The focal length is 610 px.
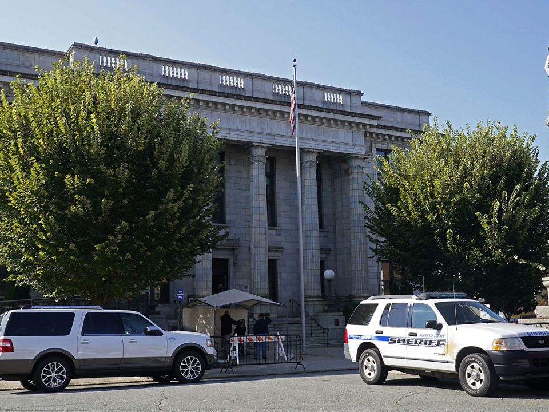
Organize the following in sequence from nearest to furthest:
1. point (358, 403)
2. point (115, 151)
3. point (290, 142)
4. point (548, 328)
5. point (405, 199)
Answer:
point (358, 403)
point (548, 328)
point (115, 151)
point (405, 199)
point (290, 142)

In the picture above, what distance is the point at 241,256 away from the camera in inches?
1242

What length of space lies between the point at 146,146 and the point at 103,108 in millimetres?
1649

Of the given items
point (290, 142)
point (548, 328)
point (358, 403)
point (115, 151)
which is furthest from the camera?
point (290, 142)

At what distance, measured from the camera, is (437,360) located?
12.0 metres

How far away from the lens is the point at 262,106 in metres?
30.4

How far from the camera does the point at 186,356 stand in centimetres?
1487

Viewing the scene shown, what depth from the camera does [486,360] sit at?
36.2 feet

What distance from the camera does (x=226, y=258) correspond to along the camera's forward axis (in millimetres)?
31340

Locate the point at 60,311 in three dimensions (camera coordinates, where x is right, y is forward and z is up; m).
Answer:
(-4.88, 13.94, -2.41)

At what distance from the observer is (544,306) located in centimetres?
1628

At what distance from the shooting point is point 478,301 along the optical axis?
13.5 meters

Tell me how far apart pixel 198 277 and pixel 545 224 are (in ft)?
49.6

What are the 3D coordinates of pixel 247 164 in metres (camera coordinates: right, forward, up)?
(-1.41, 32.33, 2.19)

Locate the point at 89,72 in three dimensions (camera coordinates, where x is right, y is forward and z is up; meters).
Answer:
(-6.07, 20.04, 4.38)

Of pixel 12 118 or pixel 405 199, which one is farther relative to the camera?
pixel 405 199

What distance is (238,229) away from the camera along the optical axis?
1250 inches

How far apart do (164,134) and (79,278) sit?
4989 millimetres

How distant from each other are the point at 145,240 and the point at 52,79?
585cm

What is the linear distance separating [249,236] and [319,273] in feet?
14.0

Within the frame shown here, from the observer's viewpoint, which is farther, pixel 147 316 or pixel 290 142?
pixel 290 142

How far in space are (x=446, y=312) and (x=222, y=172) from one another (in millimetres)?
20744

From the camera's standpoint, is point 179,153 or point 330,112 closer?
point 179,153
